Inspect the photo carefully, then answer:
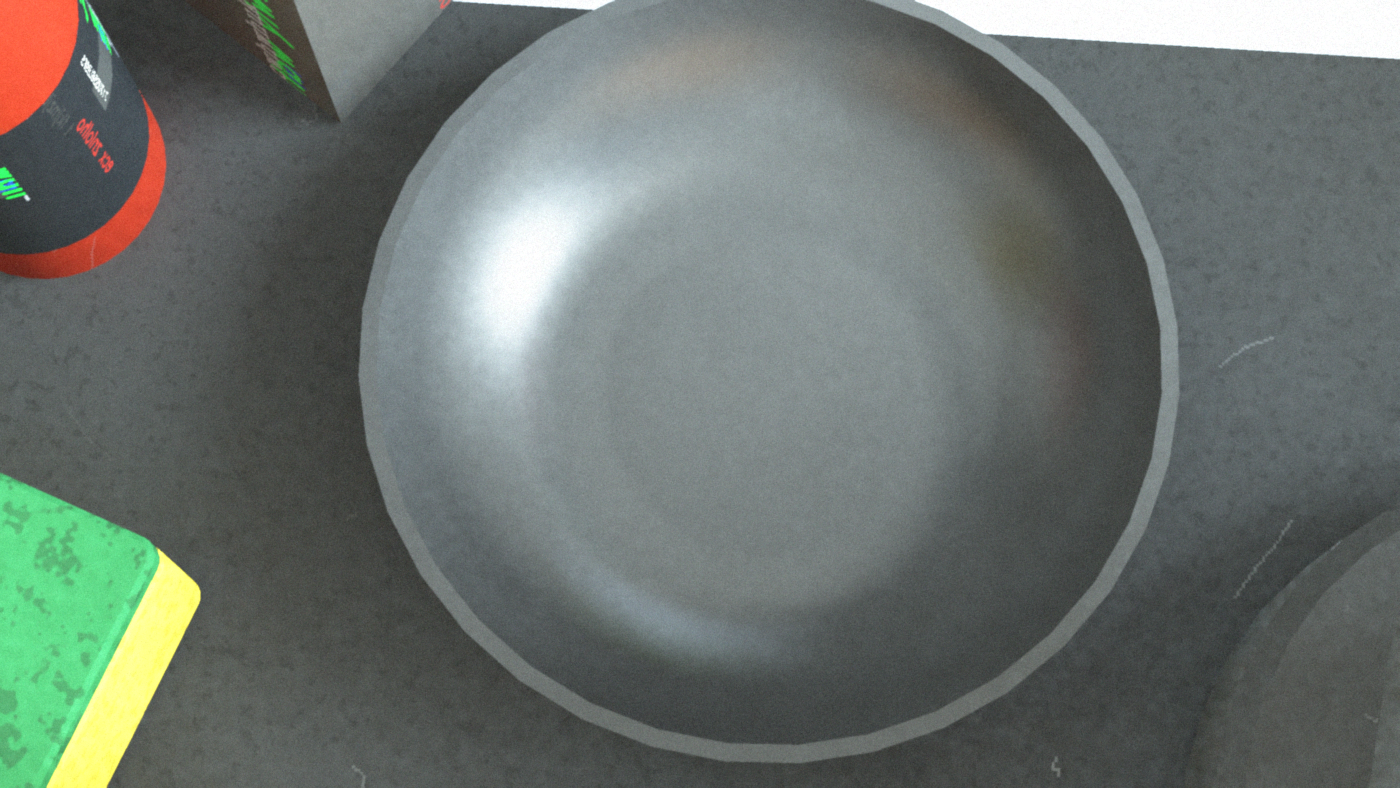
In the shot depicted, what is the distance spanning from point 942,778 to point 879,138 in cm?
11.7

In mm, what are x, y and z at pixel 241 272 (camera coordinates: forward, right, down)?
(454, -85, -23)

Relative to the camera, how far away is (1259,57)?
1.526 ft

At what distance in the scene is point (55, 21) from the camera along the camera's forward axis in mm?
381

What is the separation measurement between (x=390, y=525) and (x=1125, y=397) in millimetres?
133

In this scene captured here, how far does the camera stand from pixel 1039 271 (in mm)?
441

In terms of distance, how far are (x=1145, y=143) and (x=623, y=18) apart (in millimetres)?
103

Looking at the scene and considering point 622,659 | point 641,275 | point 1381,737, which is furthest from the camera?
point 641,275

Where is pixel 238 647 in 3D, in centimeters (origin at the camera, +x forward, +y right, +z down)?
(43.6, -8.3, 4.5)

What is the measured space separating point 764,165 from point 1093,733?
120 millimetres

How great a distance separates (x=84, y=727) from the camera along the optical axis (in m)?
0.400

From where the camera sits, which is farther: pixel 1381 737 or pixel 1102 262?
pixel 1102 262

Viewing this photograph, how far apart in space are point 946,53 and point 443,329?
10.3 centimetres

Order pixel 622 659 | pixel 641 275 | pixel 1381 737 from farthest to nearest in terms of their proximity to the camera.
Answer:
1. pixel 641 275
2. pixel 622 659
3. pixel 1381 737

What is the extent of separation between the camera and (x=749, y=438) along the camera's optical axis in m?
0.442

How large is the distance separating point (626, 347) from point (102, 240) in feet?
0.320

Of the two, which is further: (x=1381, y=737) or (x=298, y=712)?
(x=298, y=712)

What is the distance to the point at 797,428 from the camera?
442 mm

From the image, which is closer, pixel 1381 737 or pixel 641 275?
pixel 1381 737

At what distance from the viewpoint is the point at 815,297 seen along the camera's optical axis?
44.9cm

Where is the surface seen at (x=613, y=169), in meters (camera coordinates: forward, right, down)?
(0.449, -0.016, -0.041)

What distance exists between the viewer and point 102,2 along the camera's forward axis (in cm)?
46.7

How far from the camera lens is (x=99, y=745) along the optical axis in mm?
413
